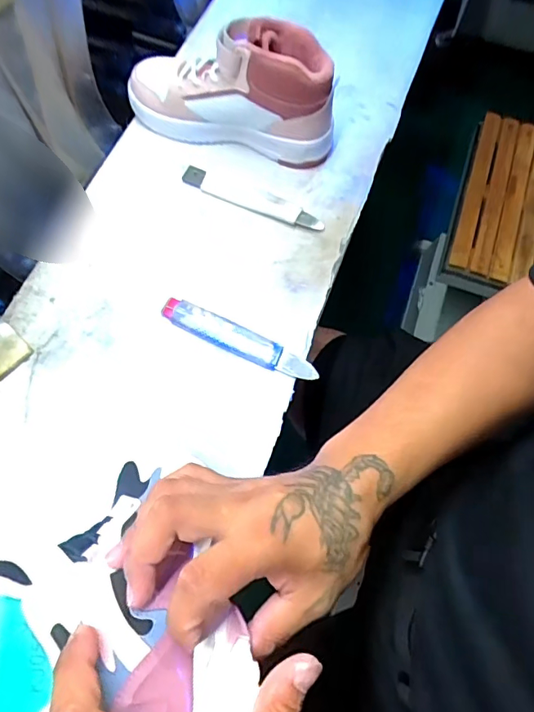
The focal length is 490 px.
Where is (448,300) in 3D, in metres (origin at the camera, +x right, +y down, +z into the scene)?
(0.396, -0.120, 1.065)

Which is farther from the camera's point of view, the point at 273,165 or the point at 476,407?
the point at 273,165

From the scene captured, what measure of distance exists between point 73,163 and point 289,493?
0.450 m

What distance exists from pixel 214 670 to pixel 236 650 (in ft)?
0.052

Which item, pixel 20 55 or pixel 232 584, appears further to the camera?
pixel 20 55

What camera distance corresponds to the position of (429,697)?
33.2 cm

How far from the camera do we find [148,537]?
0.863 ft

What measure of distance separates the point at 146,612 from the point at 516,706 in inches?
7.72

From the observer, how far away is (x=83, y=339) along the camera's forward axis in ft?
1.576

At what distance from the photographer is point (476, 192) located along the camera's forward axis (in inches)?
34.59

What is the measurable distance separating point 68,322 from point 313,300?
0.807 ft

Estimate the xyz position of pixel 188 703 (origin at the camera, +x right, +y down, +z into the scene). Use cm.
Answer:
(-4.0, 17.7, 24.9)

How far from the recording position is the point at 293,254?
52.0cm

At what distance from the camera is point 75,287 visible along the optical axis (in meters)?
0.502

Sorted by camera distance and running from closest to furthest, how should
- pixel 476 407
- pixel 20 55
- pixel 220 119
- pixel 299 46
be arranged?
pixel 476 407 → pixel 20 55 → pixel 299 46 → pixel 220 119

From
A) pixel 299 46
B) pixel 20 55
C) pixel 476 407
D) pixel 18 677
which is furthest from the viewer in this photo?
pixel 299 46

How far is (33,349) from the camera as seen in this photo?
0.474m

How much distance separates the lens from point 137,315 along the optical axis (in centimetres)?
49.1

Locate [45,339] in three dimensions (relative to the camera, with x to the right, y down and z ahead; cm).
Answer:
(-21.7, -1.6, 47.8)

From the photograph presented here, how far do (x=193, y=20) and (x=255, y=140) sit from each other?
0.897 ft

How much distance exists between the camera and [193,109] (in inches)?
20.52

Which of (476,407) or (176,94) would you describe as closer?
(476,407)

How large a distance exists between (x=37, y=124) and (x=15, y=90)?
0.185 feet
